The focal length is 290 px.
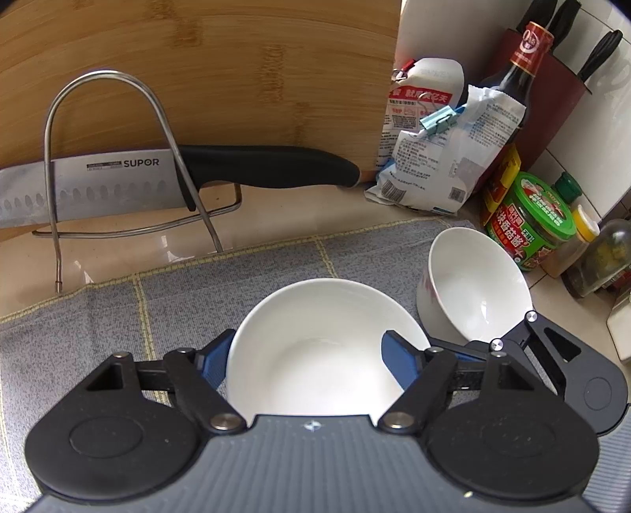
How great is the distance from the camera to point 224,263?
216mm

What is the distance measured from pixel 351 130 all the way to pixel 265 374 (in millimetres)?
180

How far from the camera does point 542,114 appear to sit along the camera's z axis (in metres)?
0.240

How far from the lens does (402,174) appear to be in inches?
10.28

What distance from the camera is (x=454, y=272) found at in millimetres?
242

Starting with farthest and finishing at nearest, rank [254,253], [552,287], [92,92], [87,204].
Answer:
[552,287]
[254,253]
[87,204]
[92,92]

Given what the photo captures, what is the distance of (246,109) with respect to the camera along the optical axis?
0.165m

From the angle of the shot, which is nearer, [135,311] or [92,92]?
[92,92]

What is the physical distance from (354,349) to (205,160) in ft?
0.485

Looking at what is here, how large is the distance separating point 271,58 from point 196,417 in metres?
0.188

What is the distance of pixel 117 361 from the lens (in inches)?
3.23

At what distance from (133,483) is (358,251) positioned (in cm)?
23.5

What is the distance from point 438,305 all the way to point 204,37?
220 mm

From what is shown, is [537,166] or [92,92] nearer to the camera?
[92,92]

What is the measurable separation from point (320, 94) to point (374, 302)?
14.3 cm

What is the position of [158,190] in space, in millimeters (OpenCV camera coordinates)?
(-98, -48, 165)

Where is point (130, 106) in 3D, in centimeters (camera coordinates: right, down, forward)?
(-10.3, -9.0, 12.5)

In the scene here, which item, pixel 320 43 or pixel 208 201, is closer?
pixel 320 43

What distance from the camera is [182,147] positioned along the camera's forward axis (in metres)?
0.148

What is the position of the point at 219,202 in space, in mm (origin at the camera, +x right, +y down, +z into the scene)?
(-69, -46, 208)

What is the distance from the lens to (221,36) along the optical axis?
12.7 cm

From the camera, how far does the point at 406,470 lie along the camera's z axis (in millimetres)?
41

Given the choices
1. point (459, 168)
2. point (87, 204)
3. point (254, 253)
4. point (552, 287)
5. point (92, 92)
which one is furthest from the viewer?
point (552, 287)
